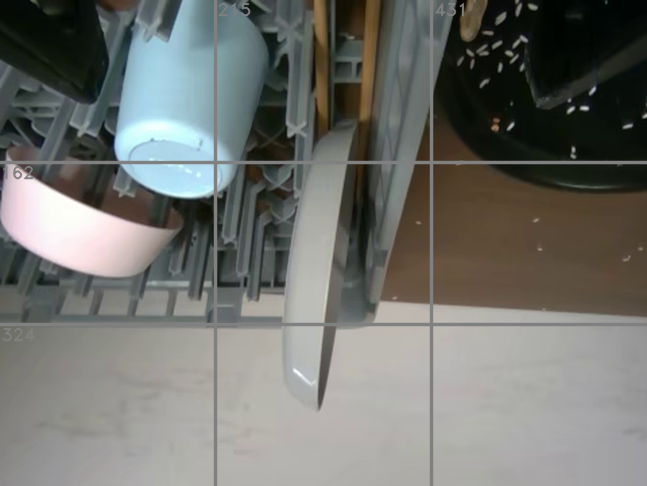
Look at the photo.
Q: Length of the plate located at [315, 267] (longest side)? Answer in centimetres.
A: 12.6
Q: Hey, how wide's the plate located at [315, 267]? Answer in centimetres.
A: 1.9
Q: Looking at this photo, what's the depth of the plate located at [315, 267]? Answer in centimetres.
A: 17.8
